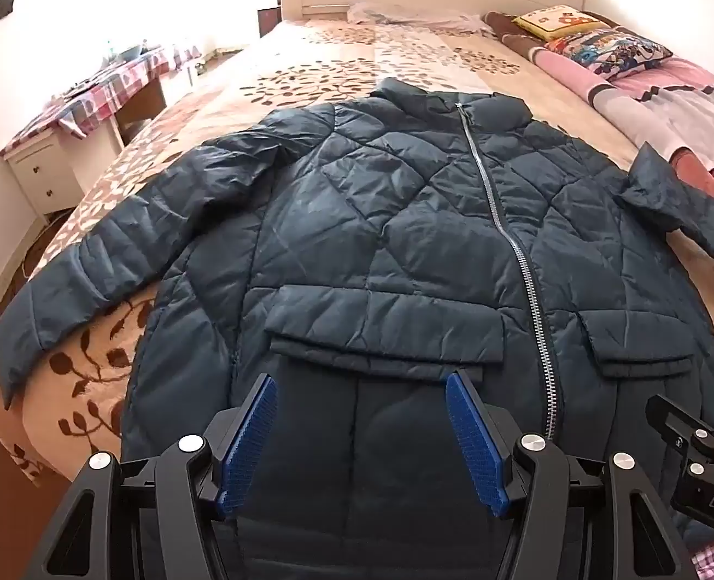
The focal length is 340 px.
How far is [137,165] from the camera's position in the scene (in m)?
0.428

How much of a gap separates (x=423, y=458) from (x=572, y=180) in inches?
14.23

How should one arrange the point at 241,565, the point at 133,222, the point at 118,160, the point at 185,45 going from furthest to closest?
the point at 185,45 → the point at 118,160 → the point at 133,222 → the point at 241,565

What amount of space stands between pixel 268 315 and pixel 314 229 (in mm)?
85

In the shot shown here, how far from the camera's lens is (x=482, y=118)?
1.348 feet

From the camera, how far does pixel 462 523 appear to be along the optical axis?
0.144 m

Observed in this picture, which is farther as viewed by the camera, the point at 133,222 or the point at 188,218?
the point at 133,222

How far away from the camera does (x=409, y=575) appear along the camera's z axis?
0.135 meters

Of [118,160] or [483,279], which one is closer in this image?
[483,279]

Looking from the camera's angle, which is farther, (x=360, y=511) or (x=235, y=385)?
(x=235, y=385)

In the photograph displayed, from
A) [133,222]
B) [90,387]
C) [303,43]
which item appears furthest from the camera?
[303,43]

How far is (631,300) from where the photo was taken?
8.21 inches

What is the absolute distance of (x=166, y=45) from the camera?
1249 millimetres

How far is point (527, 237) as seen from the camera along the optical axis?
0.260m

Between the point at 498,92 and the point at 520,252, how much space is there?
55.1cm

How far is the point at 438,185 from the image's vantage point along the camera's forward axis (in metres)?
0.312

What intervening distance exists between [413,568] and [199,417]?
15.2 centimetres

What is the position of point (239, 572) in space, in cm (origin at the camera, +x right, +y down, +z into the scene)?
(-7.0, 16.4, 13.4)

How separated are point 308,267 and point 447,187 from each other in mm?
170

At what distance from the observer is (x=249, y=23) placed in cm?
229.1

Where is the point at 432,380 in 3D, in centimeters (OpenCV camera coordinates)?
(4.2, 5.0, 17.9)

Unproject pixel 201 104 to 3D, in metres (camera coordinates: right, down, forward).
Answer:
(-0.321, -0.384, 0.559)

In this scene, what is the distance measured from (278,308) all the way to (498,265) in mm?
156
